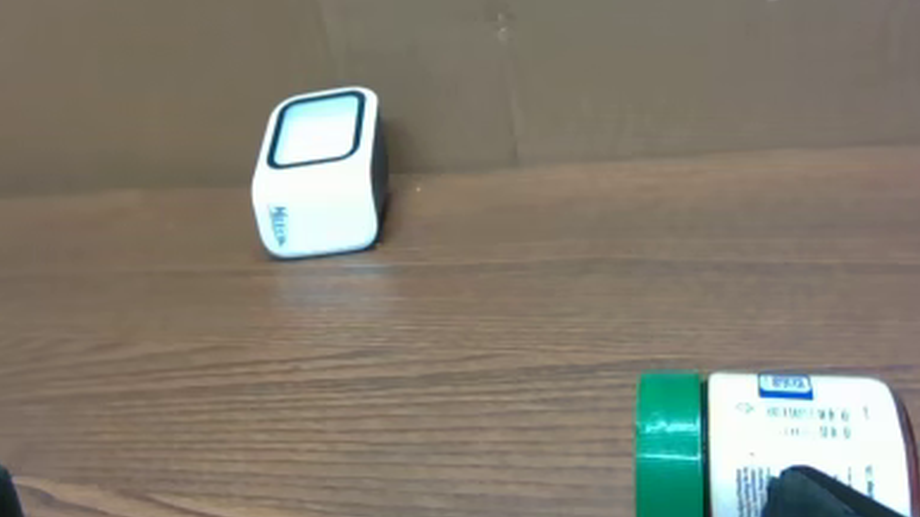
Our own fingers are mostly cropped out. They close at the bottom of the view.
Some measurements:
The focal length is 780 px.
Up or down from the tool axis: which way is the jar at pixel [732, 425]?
down
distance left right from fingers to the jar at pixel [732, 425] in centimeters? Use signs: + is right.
+11.1
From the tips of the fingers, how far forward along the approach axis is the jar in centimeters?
13.4
